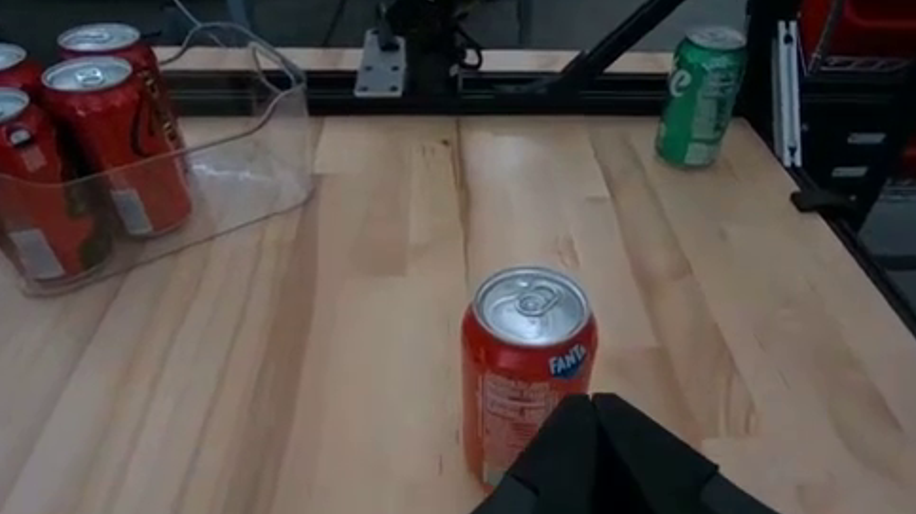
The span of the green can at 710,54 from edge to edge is 6.3 cm.
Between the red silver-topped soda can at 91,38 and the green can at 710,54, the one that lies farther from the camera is the green can.
